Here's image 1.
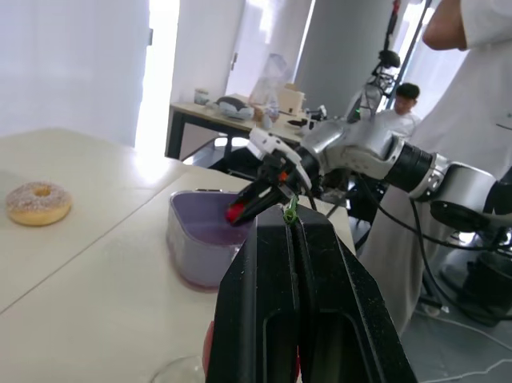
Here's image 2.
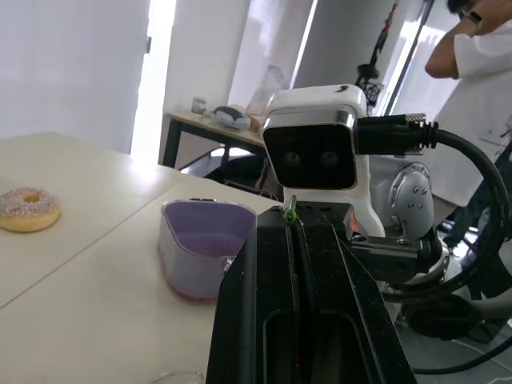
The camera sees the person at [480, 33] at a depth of 0.919 meters.
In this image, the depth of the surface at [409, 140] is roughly 0.131 meters.
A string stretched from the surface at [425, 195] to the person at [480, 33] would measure 0.975 meters.
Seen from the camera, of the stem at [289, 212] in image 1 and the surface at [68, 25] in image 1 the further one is the surface at [68, 25] in image 1.
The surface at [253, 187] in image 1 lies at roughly 0.388 meters from the camera.
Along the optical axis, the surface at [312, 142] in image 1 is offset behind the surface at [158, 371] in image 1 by 0.128 meters.
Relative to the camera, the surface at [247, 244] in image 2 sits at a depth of 0.073 meters.
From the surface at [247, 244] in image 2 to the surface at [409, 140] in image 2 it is 0.094 meters.
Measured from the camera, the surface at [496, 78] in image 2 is 0.925 meters away.
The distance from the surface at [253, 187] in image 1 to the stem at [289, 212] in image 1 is 0.304 meters.
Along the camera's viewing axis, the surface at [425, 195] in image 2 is 0.249 meters out.
